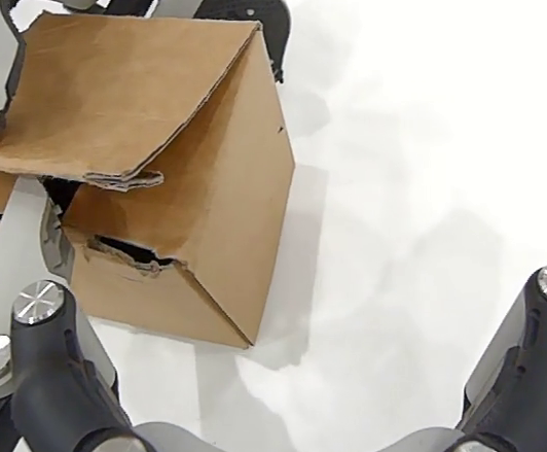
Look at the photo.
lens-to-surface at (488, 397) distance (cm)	7.5
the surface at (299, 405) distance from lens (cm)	18.5
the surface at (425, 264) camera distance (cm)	19.2
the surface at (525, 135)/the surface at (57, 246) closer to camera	surface at (57, 246)
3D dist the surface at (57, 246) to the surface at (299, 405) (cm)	10.9
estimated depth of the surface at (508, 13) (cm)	22.6
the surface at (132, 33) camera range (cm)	13.8
